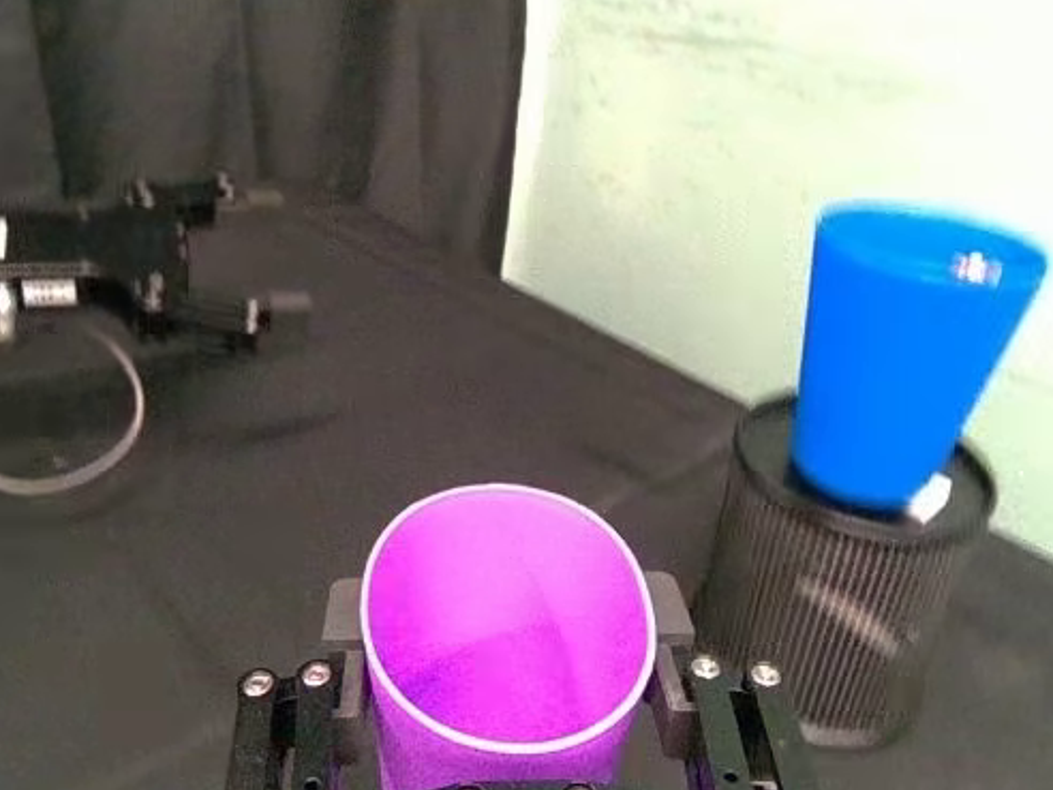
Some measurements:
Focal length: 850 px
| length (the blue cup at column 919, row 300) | 9.7 centimeters |
